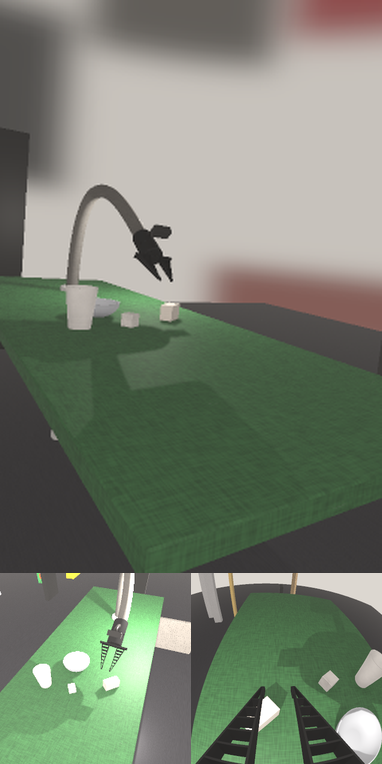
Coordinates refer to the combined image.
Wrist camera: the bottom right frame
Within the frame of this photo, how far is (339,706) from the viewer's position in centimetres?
26.4

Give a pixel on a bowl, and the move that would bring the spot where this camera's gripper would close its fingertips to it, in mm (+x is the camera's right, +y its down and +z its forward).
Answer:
(361, 733), offset (203, 136, 70)

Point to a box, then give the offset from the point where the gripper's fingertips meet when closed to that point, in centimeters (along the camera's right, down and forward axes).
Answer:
(267, 712), offset (-2.2, 5.4, 4.9)

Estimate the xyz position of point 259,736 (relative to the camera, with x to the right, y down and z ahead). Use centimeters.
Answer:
(-5.4, 13.9, 20.4)

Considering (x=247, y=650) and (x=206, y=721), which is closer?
(x=206, y=721)

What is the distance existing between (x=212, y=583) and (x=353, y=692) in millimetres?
1822

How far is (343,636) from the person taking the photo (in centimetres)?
46.1

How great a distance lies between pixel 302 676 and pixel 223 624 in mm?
1706

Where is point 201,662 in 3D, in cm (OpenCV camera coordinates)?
(-93.6, -6.2, 102.8)

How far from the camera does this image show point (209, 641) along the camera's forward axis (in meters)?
1.247

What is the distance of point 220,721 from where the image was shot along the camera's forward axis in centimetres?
20.8

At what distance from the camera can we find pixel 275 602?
0.608 m

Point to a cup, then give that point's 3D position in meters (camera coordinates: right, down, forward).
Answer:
[372,669], at (0.223, 0.002, 0.243)

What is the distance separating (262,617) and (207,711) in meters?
0.438

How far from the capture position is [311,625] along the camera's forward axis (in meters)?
0.480

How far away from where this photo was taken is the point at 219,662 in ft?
0.999

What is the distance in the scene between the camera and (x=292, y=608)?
0.571m

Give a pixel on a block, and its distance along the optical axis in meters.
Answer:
[328,680], 0.267 meters

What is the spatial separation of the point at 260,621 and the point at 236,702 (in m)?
0.349

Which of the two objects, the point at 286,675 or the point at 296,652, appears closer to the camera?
the point at 286,675
